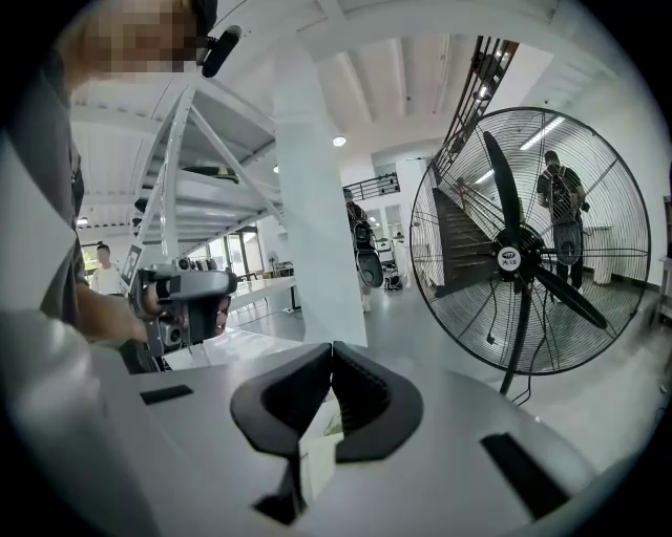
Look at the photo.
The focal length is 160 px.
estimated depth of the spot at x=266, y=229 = 237 in
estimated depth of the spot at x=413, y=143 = 179 in
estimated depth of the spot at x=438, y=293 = 22 in
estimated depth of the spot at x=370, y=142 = 194 in
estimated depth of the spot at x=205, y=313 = 6 in
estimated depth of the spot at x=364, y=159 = 209 in
